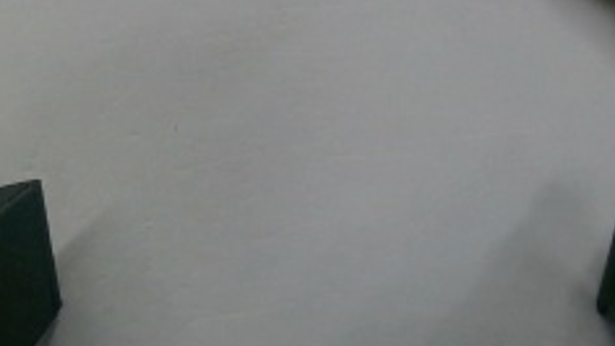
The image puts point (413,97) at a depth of 11.8 cm.
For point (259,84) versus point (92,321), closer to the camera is point (92,321).
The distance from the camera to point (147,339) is 9.1 cm.
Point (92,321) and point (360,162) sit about 5.6 cm from each other.
